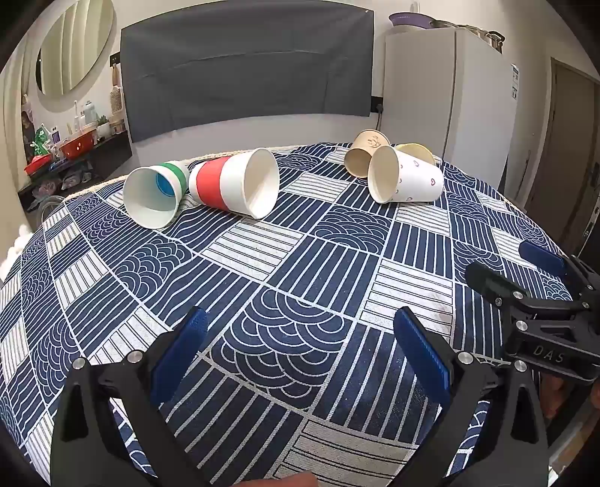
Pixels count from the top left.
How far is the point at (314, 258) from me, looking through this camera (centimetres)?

20.1 cm

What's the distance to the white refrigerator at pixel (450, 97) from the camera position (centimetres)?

55.4 cm

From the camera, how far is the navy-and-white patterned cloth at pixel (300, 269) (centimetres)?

19.1 cm

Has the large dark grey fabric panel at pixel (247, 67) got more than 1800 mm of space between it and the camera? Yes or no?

no

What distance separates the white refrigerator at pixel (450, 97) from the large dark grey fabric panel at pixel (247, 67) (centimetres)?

80.1 cm

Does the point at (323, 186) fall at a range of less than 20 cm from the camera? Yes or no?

no

